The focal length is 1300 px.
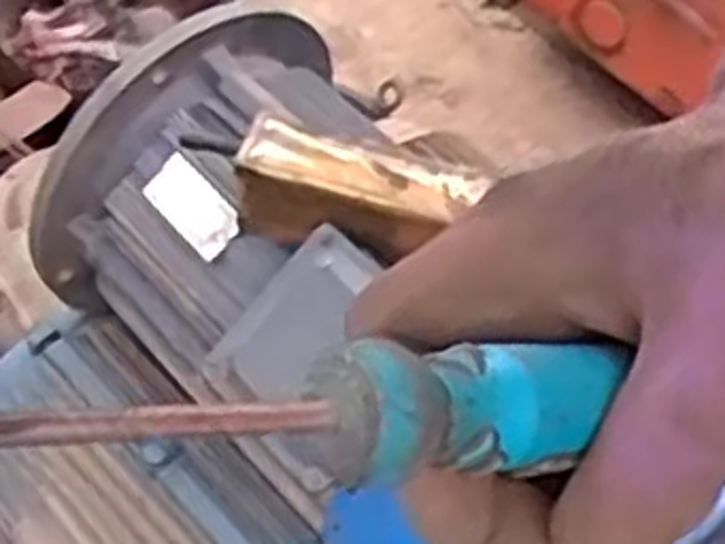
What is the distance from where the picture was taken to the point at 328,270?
79.4cm

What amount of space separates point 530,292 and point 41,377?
0.785 metres

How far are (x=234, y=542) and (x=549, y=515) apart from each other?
683 mm

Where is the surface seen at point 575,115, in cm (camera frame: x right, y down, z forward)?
(31.4, -23.4, 203.8)

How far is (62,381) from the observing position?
1.014 metres

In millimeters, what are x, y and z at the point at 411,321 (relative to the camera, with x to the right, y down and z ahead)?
(10, 11, 288)

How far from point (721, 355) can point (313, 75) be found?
0.752 meters

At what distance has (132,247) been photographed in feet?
3.044

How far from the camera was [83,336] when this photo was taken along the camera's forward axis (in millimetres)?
1038

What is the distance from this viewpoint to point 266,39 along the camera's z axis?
97.8 centimetres

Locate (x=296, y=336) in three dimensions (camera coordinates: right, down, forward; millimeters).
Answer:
(-41, 40, 797)

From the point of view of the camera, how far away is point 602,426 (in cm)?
28.1

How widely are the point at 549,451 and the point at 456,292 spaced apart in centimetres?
4.0

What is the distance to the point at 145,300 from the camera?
0.934 meters

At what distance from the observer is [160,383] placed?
1.028m

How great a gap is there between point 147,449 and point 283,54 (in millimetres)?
312

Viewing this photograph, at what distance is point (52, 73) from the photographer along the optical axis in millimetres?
1757
